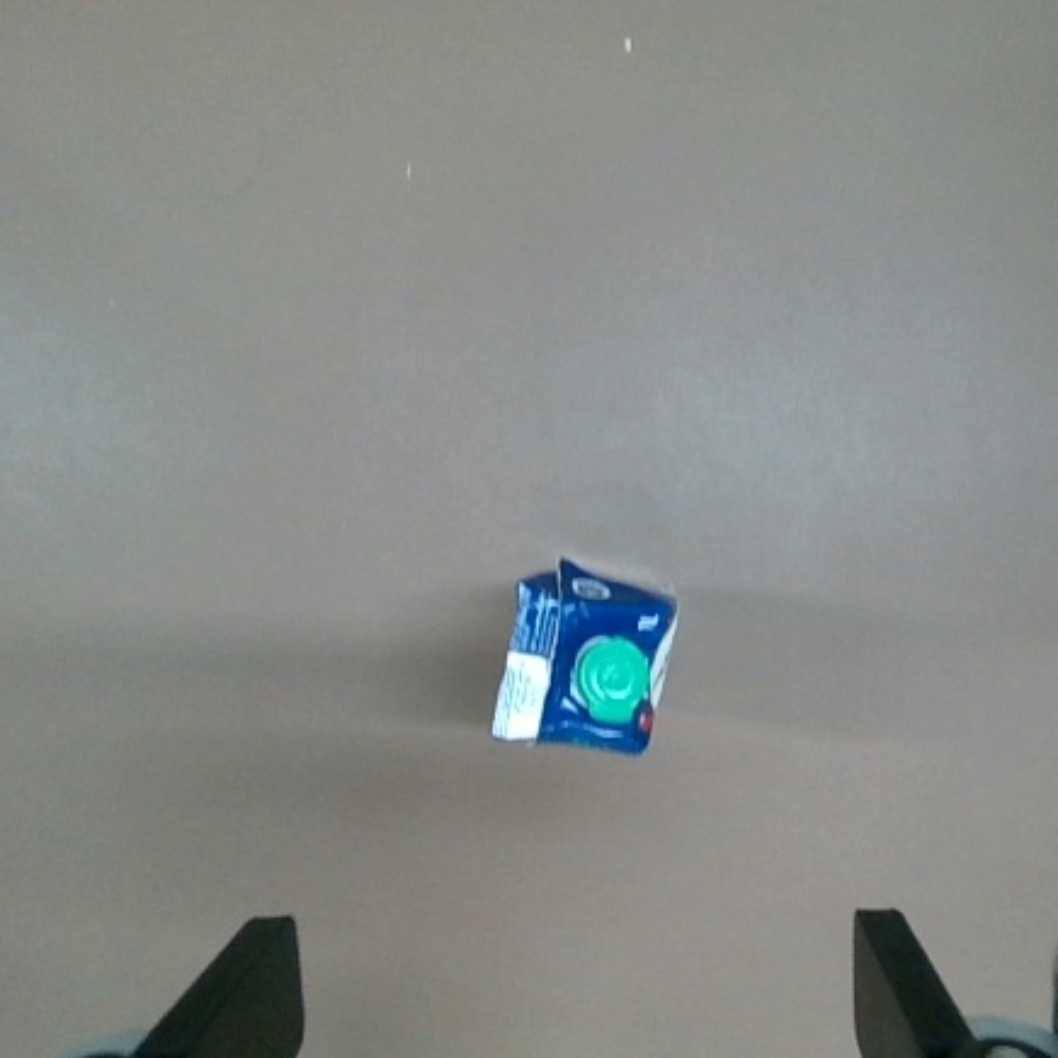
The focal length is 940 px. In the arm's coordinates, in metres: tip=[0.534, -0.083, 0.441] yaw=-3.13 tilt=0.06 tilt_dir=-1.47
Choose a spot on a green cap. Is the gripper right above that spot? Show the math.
Green cap: at (610, 668)
Where the gripper would land: (616, 671)
Gap right in the picture ~ -0.003 m
Gap up in the picture ~ 0.002 m
Picture right, in the arm's axes = (cos(yaw), sin(yaw)) = (cos(-3.13), sin(-3.13)) = (-1.000, -0.012)
Picture up, in the arm's axes = (-sin(yaw), cos(yaw)) = (0.012, -1.000)
Move = gap right * picture right + gap up * picture up = -0.003 * (-1.000, -0.012) + 0.002 * (0.012, -1.000) = (0.003, -0.002) m
Goal = tip + move = (0.534, -0.083) + (0.003, -0.002) = (0.537, -0.085) m
Length of the move = sqrt(0.003**2 + (-0.002)**2) = 0.004 m
Lined up (within 0.02 m)? 0.004 < 0.02, so yes
